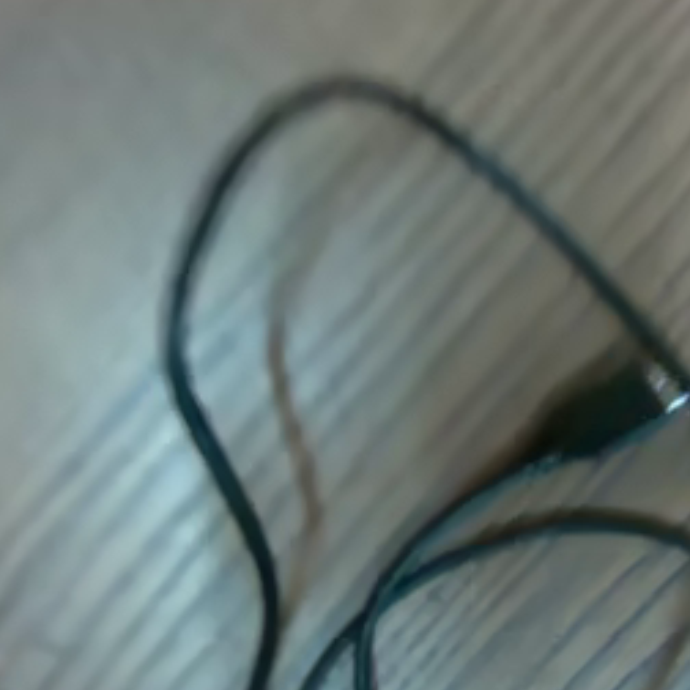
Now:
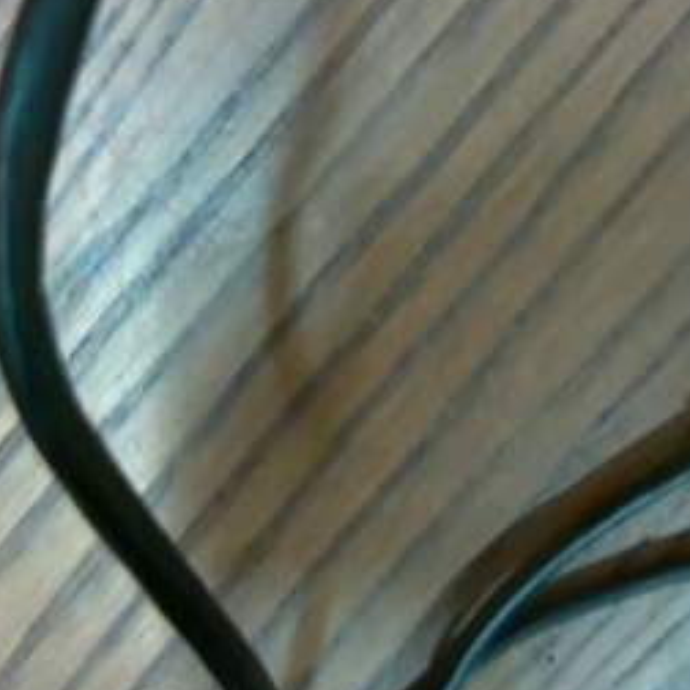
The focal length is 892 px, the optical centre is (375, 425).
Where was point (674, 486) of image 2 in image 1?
[505, 486]
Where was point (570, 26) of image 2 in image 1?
[438, 231]
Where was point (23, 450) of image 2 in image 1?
[125, 466]
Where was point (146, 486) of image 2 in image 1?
[196, 488]
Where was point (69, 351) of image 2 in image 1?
[156, 407]
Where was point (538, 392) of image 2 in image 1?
[427, 432]
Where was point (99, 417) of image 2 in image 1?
[171, 446]
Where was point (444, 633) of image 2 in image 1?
[375, 582]
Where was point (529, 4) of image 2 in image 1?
[416, 220]
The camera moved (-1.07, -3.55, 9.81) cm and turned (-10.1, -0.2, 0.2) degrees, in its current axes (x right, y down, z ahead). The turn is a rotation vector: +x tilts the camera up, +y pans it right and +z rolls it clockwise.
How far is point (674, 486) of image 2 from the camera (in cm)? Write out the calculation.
Same point in image 1: (505, 486)
Lens distortion: small
Corrected for the turn = (505, 486) rotated by (10.1, 0.2, -0.2) degrees = (509, 328)
Shift in x = 509 - 674 = -165 px
Pixels from centre = 509 - 375 = 134 px
Depth = (focal length * move right - pixels from centre * move ahead) / shift = (892 * (-1.07) - 134 * 9.81) / (-165) = (-954.44 - 1314.54) / (-165) = -2268.98 / (-165) = 13.8 cm
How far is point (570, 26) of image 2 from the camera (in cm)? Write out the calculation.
Same point in image 1: (438, 231)
Lens distortion: small
Corrected for the turn = (438, 231) rotated by (10.1, 0.2, -0.2) degrees = (444, 58)
Shift in x = 444 - 570 = -126 px
Pixels from centre = 444 - 375 = 69 px
Depth = (focal length * move right - pixels from centre * move ahead) / shift = (892 * (-1.07) - 69 * 9.81) / (-126) = (-954.44 - 676.89) / (-126) = -1631.33 / (-126) = 12.9 cm
